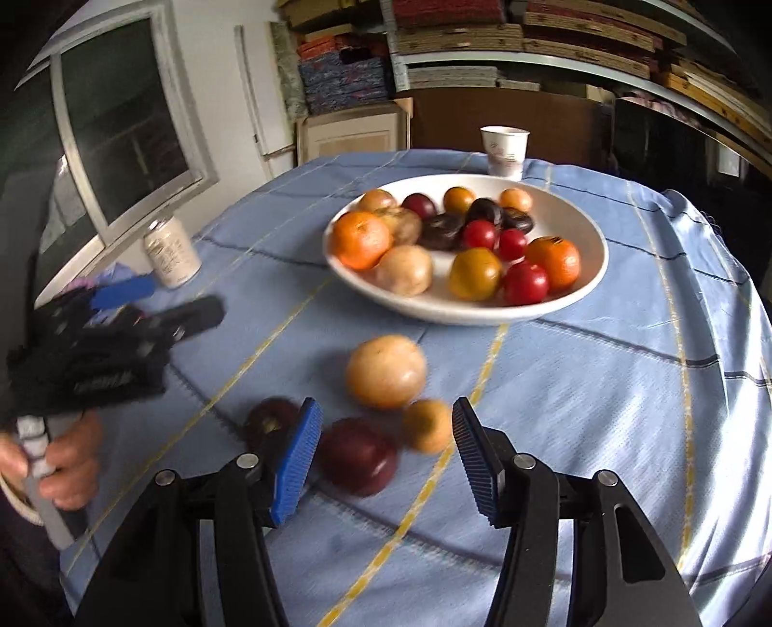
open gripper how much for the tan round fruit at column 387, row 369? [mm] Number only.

44

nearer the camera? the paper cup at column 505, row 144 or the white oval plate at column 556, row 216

white oval plate

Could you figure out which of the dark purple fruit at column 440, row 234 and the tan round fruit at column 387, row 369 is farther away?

dark purple fruit

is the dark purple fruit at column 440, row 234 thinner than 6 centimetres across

Yes

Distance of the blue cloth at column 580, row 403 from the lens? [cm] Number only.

15

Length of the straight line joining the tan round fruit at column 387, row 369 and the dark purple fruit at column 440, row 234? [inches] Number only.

6

